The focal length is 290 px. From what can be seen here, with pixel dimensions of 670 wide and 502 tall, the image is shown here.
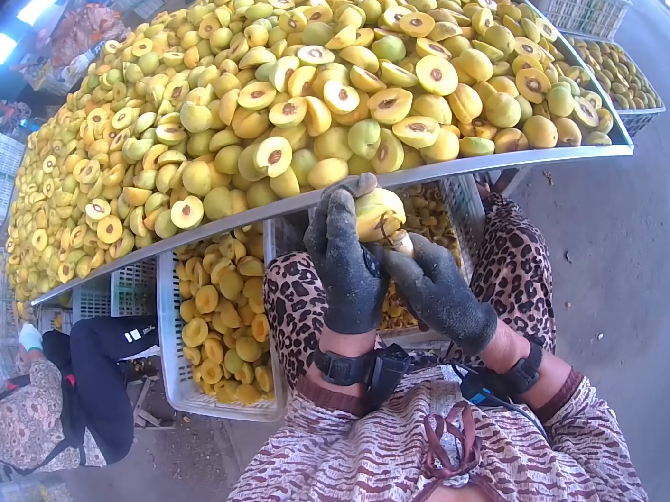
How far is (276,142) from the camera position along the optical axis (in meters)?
0.41

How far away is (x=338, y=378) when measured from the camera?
11.31 inches

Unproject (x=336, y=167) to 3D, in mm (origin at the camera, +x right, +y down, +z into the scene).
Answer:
(3, -128, 433)

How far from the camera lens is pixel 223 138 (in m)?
0.47

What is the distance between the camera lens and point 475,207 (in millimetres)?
553

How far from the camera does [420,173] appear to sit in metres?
0.41

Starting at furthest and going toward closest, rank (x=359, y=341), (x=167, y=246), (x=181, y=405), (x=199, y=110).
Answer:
(x=181, y=405) > (x=167, y=246) > (x=199, y=110) > (x=359, y=341)

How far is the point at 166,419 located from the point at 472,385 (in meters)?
1.13

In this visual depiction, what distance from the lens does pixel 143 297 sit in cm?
91.8

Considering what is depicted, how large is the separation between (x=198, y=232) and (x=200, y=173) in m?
0.11

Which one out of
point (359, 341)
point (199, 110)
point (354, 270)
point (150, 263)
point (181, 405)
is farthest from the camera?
point (150, 263)

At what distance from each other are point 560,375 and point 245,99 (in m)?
0.57

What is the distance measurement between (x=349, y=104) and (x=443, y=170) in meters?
0.17

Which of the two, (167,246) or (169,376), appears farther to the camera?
(169,376)

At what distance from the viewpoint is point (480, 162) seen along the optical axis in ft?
1.27

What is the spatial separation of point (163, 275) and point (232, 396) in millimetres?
374

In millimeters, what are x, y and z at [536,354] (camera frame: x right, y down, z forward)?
(209, 102, 233)

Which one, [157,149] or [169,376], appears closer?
[157,149]

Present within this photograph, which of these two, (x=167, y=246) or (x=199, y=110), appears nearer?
(x=199, y=110)

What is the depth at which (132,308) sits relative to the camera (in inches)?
32.36

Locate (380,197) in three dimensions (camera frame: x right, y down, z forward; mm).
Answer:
(44, -52, 277)

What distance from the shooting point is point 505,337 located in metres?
0.24

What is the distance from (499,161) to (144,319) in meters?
1.02
